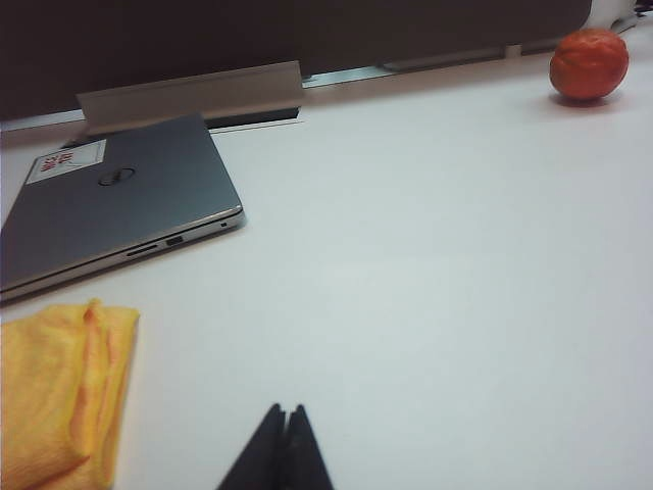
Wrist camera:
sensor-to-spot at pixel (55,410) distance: 10.0 inches
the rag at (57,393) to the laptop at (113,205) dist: 9.5 inches
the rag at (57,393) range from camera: 10.5 inches
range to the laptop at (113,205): 18.2 inches
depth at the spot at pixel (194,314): 13.3 inches
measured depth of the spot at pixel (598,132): 18.3 inches
